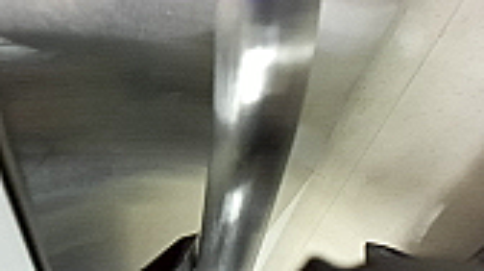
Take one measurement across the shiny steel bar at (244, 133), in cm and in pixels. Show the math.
Physical size ≈ 3.1 cm
Opposite edges: (213, 131), (291, 138)
Size in pixels = sqrt((291 - 213)^2 + (138 - 131)^2) = 78 px
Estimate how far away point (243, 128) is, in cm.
9.4
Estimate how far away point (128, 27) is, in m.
0.108
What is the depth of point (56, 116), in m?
0.106
